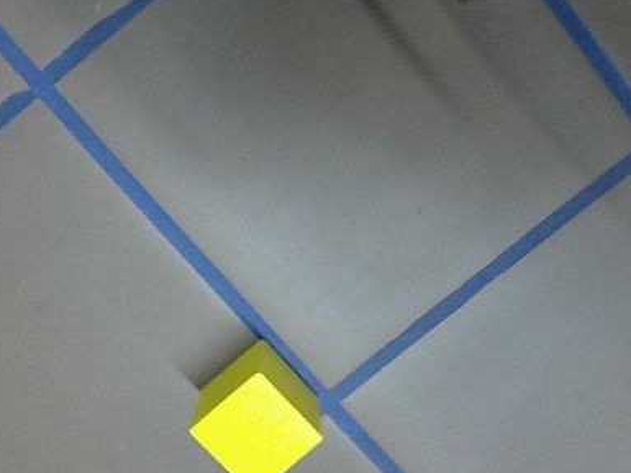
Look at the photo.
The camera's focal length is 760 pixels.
- Depth to the spot at (574, 81), please. No need to be exact. Tell me briefly.
- It's 0.42 m away.
- Estimate the distance that separates the spot at (479, 411) and the spot at (248, 251). No need to be exact. Tell me briefly.
- About 0.17 m.
- How far from the camera would you say the spot at (248, 251) is? No need to be exact. Tell me briefly.
- Roughly 0.43 m.
- Tell me which of the spot at (543, 444) and the spot at (271, 398) sits nearer to the lens. Tell me briefly.
- The nearer one is the spot at (271, 398).
- Say the depth of the spot at (336, 17). No need to be exact. Tell me briefly.
- 0.40 m, roughly.
- If you measured straight from the spot at (271, 398) to the spot at (543, 444) with a ruler, what would you get? No need to be exact. Tell me briefly.
- Roughly 0.18 m.
